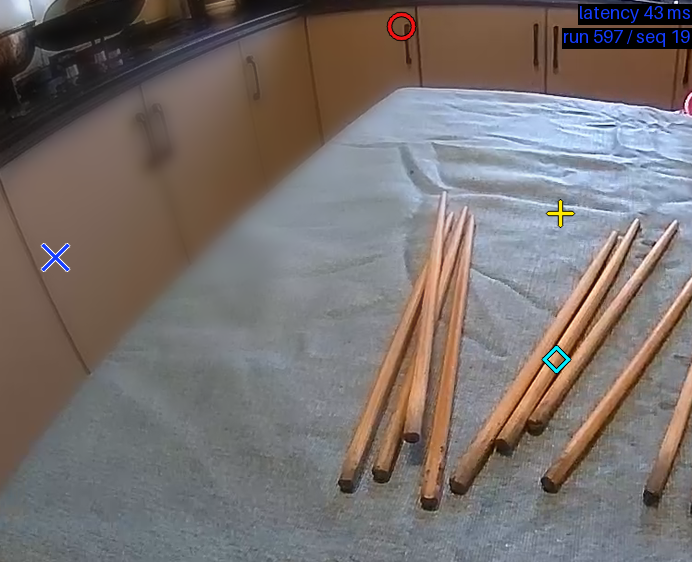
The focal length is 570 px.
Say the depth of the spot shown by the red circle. 1576 mm.
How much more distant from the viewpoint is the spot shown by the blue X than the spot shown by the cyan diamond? 690 mm.
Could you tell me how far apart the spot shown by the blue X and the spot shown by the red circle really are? 1149 mm.
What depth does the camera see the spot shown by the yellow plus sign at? 397 mm.
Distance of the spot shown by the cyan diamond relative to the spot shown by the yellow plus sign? 170 mm.
